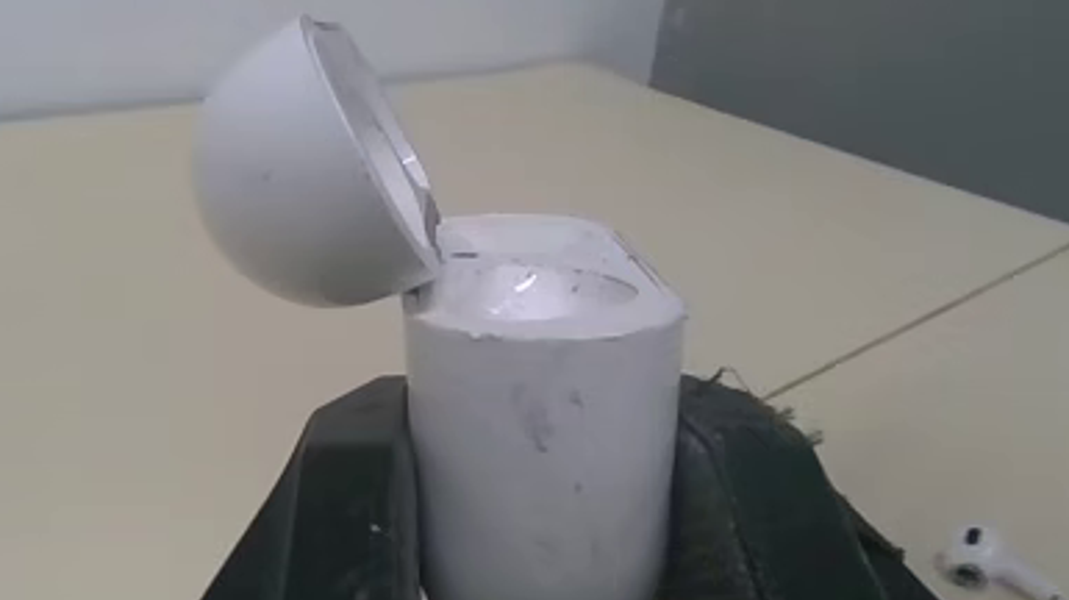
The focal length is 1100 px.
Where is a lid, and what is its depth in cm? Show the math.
Position in the image: (315, 201)
Edge pixels: (245, 58), (366, 302)
Apparent span = √((366 - 245)² + (302 - 58)²) = 272 px
True span ≈ 1.9 cm
Depth = focal length · true span / apparent span = 1100 · 1.9 / 272 = 7.7 cm
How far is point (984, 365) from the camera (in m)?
0.434
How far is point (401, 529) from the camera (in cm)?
7.2
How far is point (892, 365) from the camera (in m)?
0.425
